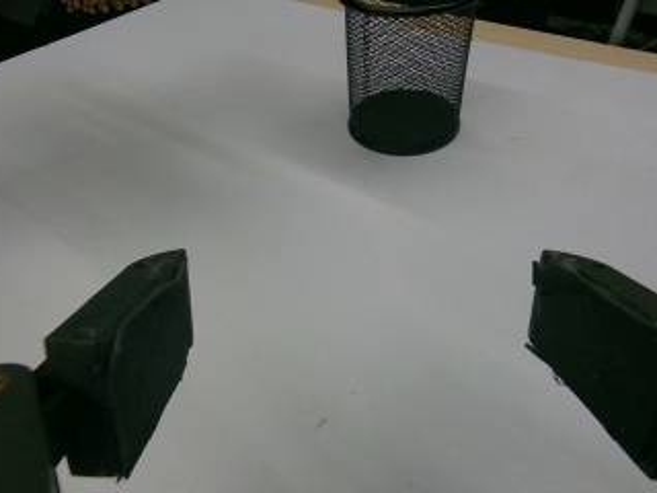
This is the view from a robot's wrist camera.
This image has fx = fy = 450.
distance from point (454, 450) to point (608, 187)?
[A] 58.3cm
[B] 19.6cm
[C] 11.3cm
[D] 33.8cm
[B]
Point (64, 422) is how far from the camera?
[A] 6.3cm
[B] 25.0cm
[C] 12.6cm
[A]
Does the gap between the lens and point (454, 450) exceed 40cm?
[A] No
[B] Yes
[A]
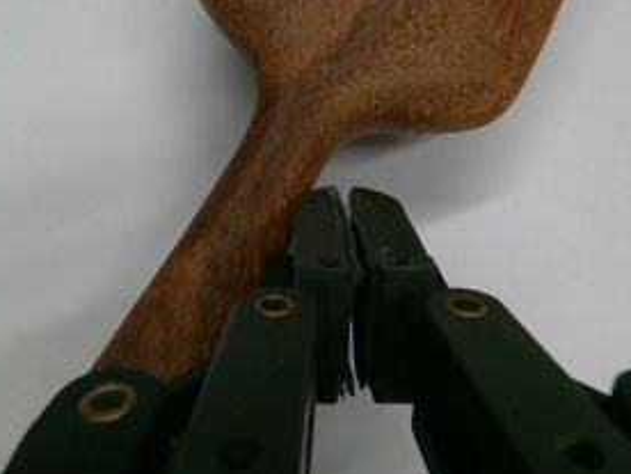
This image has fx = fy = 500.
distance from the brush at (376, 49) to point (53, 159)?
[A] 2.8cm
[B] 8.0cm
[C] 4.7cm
[B]
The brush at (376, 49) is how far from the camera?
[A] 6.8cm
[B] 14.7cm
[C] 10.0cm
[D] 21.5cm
[C]
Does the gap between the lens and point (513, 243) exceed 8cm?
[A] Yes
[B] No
[A]
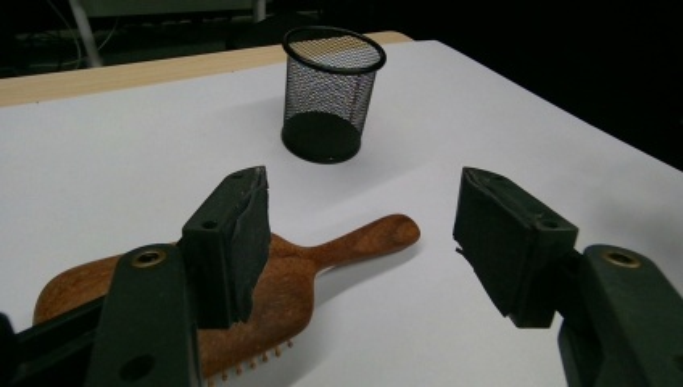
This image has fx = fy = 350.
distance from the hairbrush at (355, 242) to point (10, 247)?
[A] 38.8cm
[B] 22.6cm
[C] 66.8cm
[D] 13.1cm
[B]
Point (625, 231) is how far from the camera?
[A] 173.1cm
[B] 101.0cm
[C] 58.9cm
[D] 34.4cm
[D]
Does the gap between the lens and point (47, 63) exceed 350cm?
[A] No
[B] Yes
[A]
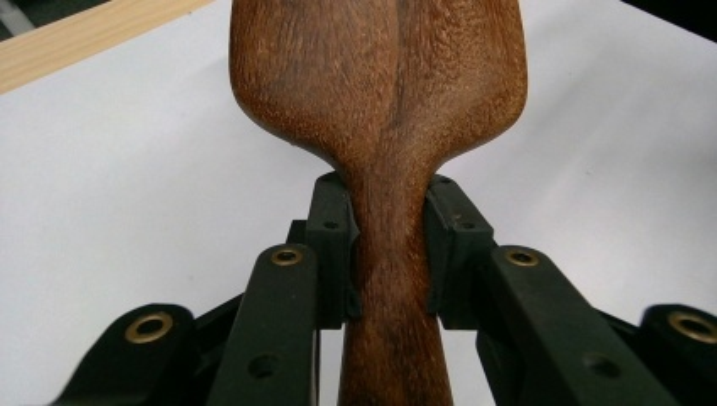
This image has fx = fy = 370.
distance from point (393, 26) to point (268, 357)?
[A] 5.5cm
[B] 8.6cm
[B]
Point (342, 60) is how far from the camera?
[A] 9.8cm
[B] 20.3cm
[A]
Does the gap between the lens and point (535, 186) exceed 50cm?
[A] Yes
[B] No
[B]
